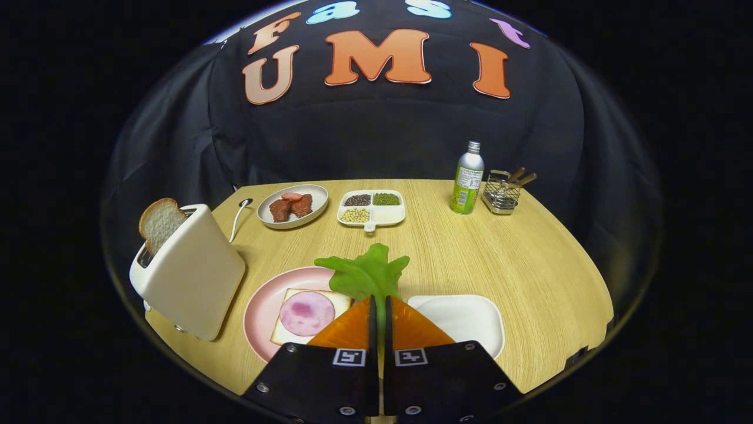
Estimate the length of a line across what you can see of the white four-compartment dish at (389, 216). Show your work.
Real size ≈ 16.7 cm
Opposite edges: (337, 211), (405, 211)
Apparent size = 405 - 337 = 68 px
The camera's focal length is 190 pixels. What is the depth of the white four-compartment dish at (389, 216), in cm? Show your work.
Depth = focal length · real size / apparent size = 190 · 16.7 / 68 = 46.7 cm
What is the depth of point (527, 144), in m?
0.58
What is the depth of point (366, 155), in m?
0.70
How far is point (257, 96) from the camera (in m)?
0.53
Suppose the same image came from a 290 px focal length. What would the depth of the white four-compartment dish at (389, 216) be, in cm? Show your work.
Depth = focal length · real size / apparent size = 290 · 16.7 / 68 = 71.2 cm
